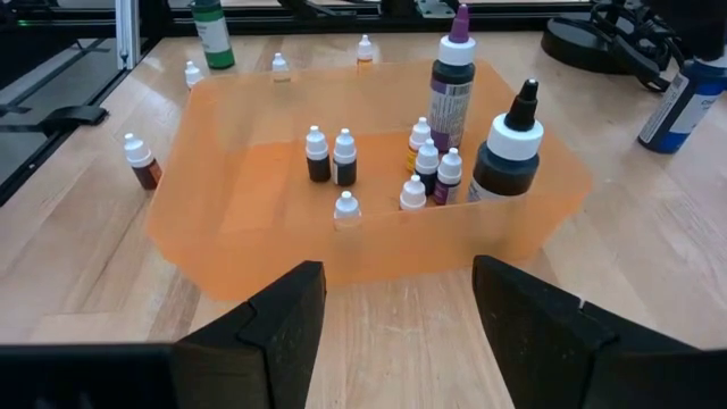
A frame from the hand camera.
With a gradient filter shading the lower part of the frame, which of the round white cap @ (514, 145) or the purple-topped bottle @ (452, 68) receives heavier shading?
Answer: the round white cap
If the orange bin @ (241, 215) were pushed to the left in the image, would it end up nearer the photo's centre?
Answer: no
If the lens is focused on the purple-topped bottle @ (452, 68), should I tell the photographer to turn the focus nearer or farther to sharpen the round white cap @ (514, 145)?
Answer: nearer
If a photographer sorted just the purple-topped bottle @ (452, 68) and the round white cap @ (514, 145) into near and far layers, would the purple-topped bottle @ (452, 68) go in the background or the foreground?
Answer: the background
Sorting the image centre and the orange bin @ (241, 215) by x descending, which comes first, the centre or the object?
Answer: the centre
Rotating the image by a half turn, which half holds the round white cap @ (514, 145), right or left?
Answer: left
